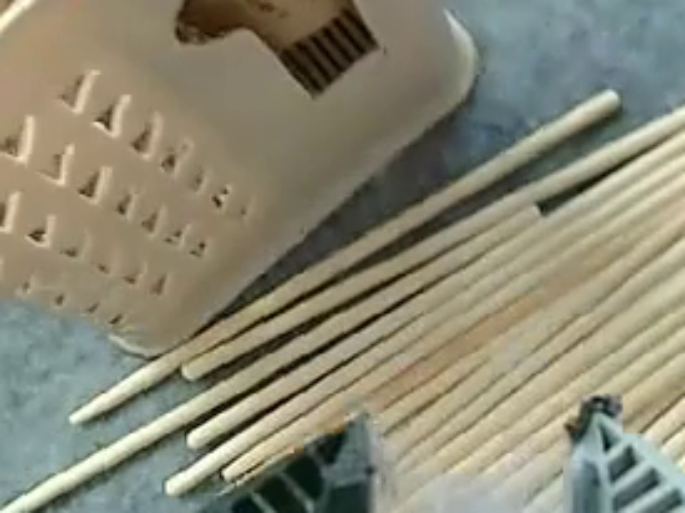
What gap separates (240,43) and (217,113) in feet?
0.065

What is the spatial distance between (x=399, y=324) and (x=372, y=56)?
3.27 inches

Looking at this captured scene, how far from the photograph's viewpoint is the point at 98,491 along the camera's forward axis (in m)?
0.351

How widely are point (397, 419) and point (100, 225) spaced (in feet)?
0.354

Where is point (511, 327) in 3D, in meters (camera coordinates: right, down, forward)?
(0.049, 0.020, 0.320)

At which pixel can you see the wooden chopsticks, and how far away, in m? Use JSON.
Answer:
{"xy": [623, 275], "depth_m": 0.313}

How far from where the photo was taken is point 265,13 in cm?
25.5

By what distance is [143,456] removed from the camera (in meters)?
0.350

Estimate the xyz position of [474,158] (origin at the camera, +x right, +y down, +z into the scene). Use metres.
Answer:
(0.040, -0.030, 0.342)

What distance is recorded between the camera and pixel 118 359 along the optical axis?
1.188ft

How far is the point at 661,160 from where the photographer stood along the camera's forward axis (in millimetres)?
319

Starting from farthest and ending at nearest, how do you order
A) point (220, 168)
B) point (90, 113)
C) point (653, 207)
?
1. point (653, 207)
2. point (220, 168)
3. point (90, 113)

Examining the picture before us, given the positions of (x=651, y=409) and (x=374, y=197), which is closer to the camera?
(x=651, y=409)

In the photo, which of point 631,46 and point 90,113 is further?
point 631,46

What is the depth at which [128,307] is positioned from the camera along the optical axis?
301 millimetres

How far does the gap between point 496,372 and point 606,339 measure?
0.032 m

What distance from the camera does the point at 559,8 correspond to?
1.140ft

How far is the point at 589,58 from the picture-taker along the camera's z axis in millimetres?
339
